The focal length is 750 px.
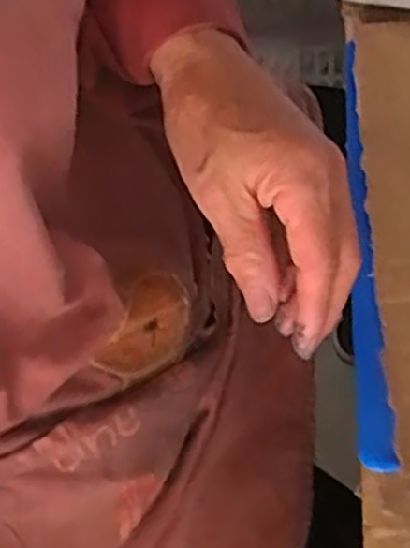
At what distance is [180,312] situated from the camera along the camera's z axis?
447mm

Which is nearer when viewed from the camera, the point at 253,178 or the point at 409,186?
the point at 253,178

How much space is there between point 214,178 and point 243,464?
21.6 centimetres

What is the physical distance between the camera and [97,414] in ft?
1.378

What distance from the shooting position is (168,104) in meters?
0.360

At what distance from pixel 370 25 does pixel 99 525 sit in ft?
1.179

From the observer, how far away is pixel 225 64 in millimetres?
356

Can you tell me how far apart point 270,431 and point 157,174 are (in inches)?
7.25

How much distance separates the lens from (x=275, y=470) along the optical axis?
19.15 inches

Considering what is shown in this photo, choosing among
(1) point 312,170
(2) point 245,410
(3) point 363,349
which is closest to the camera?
(1) point 312,170

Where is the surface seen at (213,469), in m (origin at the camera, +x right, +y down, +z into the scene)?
(0.005, 0.125, 0.472)

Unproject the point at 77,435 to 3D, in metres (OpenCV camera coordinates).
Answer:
(-0.069, 0.088, 0.411)

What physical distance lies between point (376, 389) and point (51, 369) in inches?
6.94

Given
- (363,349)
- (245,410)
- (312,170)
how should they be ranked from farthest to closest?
(245,410), (363,349), (312,170)

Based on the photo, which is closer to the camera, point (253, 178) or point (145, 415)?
point (253, 178)

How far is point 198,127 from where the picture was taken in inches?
13.70

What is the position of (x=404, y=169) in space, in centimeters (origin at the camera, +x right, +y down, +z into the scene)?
(12.3, -6.4, 46.1)

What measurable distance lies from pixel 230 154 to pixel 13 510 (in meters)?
0.226

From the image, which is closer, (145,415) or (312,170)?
(312,170)

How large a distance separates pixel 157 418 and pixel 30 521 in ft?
0.298

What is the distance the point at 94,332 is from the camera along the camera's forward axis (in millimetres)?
376

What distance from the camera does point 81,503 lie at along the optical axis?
0.426 metres

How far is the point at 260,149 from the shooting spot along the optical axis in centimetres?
33.4
